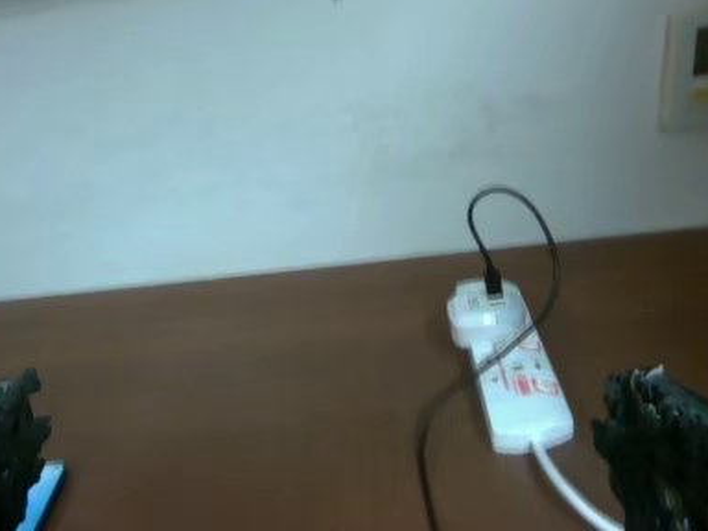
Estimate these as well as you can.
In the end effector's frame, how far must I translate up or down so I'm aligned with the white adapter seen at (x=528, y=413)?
28.0cm down.
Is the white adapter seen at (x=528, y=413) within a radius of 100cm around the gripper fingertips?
Yes.
